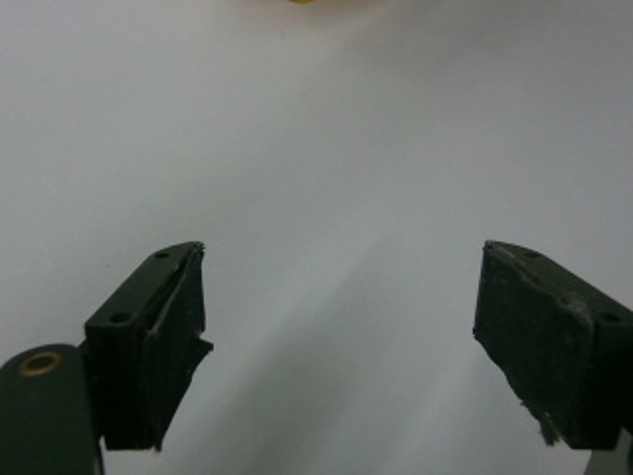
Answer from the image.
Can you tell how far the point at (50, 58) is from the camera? roughly 20.4 cm
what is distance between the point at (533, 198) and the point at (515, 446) roughly 9.9 cm
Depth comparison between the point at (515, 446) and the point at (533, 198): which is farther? the point at (533, 198)
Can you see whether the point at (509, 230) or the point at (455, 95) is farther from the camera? the point at (455, 95)
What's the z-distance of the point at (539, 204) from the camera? roughly 18.0 cm
